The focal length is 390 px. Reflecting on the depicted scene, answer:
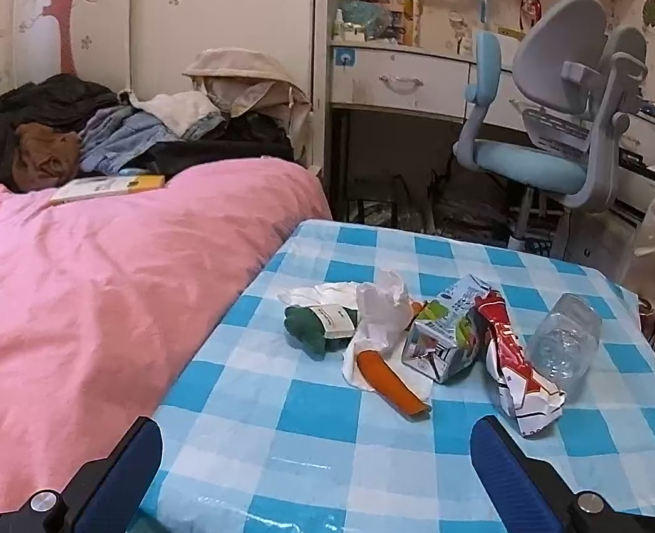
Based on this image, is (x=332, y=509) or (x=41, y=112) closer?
(x=332, y=509)

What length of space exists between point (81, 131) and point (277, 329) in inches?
36.19

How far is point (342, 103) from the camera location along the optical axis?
3.640 ft

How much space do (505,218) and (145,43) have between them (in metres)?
1.506

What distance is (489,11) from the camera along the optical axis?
4.195 ft

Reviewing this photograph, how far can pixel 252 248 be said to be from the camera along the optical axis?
491 millimetres

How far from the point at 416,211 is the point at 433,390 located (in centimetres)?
128.9

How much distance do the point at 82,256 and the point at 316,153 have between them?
829 mm

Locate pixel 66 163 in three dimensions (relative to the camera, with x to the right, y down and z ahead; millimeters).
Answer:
(-681, -296, 830)

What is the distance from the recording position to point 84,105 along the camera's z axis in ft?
3.072

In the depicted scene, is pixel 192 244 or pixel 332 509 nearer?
pixel 332 509

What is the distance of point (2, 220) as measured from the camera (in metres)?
0.508

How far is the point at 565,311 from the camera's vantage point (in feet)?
0.950

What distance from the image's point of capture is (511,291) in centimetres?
45.5

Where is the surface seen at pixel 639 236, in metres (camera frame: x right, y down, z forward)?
(0.786, -0.104, 0.741)

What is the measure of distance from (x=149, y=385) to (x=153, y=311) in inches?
3.00

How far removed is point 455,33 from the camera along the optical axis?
137.3 cm

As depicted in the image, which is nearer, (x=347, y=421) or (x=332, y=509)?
(x=332, y=509)

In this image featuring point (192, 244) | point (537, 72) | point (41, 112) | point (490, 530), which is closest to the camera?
point (490, 530)

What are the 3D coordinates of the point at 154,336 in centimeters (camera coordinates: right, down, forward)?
(-14.6, 5.6, 30.0)

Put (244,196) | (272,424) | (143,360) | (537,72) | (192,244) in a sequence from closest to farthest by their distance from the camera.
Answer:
(272,424) → (143,360) → (192,244) → (244,196) → (537,72)

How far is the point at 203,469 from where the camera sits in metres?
0.208

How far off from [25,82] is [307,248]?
1486 mm
